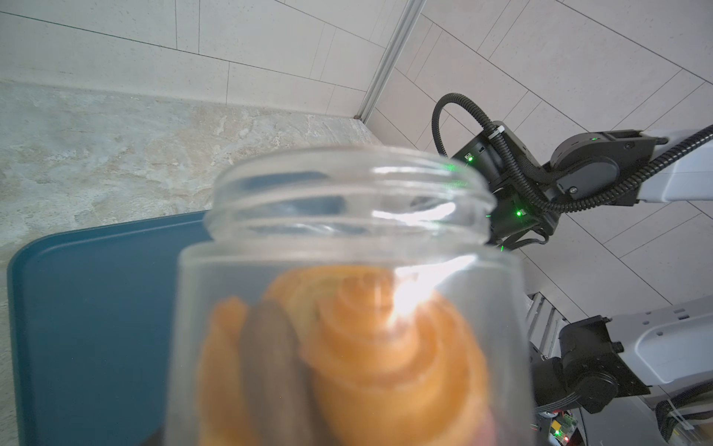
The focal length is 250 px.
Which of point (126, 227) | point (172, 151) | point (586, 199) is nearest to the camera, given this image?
point (586, 199)

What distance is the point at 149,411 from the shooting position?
0.202 meters

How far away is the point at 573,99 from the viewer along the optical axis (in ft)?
1.685

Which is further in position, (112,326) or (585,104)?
(585,104)

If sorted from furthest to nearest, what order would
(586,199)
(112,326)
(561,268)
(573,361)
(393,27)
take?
(393,27), (561,268), (573,361), (586,199), (112,326)

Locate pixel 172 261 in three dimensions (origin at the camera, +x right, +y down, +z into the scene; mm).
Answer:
(-197, 29, 282)

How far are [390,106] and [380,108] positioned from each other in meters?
0.035

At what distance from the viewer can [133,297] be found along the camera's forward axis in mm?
245

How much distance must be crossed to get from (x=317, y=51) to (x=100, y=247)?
0.579m

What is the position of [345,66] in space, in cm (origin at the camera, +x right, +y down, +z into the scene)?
(-0.3, -42.7, 68.0)

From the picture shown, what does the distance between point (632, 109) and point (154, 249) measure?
809 mm

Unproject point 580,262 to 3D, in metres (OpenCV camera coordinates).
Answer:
(0.539, 0.061, 0.572)

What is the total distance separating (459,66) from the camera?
2.081 ft

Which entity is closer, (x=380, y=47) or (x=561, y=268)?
(x=561, y=268)

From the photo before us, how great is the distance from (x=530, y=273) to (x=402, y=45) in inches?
26.80

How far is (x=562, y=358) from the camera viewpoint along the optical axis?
13.57 inches

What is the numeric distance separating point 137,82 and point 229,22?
7.59 inches

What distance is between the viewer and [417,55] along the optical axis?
692 millimetres

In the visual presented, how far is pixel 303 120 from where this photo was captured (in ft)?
2.072

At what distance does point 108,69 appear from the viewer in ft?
1.343

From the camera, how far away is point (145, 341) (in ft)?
0.747

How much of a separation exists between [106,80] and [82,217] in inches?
11.35

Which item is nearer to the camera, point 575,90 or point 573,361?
point 573,361
